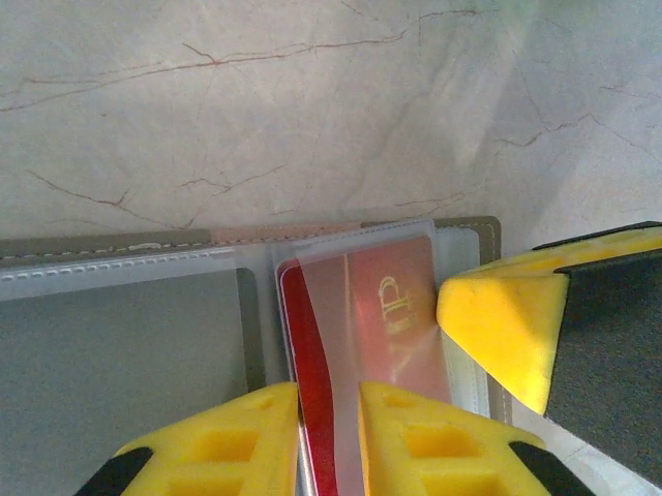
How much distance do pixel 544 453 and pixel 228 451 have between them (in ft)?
0.169

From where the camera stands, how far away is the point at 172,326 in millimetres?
85

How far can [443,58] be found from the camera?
132mm

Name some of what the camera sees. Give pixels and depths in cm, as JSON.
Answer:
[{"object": "red credit card", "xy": [398, 309], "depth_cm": 11.5}]

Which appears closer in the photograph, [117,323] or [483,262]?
[117,323]

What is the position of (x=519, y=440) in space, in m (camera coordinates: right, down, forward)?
(0.030, 0.030, 0.063)

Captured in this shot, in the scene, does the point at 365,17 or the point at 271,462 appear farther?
the point at 365,17

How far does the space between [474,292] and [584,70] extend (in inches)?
5.32

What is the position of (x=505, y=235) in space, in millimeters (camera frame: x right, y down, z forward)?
(68, -5, 153)

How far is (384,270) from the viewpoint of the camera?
111mm

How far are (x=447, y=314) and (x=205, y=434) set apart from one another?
7.7 cm

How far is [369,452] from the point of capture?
0.253 ft

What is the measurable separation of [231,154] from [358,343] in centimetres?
5.8

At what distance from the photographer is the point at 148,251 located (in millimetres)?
88

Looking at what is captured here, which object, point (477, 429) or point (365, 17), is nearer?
point (477, 429)

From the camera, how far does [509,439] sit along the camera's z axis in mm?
63

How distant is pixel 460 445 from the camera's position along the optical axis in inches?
2.71

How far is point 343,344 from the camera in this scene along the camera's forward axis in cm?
10.5
